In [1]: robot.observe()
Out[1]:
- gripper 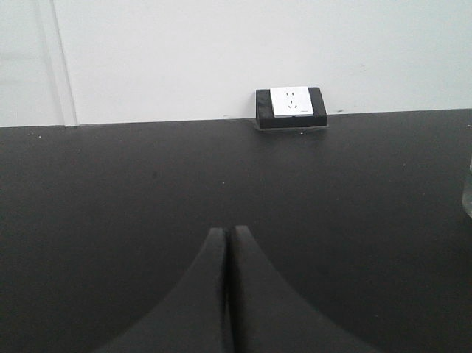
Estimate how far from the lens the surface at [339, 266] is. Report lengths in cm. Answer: 36.5cm
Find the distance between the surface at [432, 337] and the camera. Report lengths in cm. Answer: 28.6cm
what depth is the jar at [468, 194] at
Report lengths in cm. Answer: 46.1cm
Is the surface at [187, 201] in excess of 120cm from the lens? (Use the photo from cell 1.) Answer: no
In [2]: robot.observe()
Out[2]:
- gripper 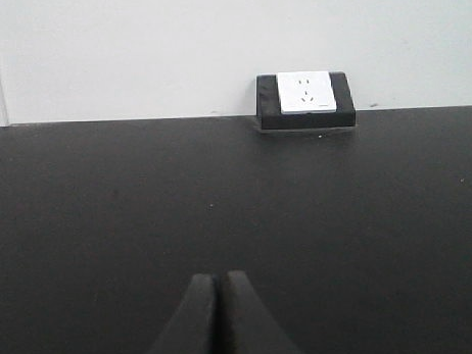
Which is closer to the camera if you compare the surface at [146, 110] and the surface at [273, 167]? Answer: the surface at [273, 167]
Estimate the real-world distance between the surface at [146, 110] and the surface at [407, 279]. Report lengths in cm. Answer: 55.9cm
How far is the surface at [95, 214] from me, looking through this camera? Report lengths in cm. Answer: 52.7cm
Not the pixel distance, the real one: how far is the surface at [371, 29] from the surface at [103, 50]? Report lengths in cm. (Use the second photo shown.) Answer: 43.3cm
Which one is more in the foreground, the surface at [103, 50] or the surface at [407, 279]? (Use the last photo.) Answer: the surface at [407, 279]
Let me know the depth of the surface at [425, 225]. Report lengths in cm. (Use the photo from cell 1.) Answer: 42.6cm
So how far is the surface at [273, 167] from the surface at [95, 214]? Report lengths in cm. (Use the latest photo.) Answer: 23.7cm
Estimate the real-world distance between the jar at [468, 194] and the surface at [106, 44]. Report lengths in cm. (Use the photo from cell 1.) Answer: 71.7cm
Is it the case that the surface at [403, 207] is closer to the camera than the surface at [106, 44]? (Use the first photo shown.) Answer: yes
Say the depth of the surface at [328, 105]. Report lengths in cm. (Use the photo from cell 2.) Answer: 78.4cm
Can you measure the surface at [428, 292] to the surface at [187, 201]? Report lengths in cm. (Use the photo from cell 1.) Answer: 29.6cm
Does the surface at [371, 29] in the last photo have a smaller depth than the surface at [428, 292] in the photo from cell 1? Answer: no
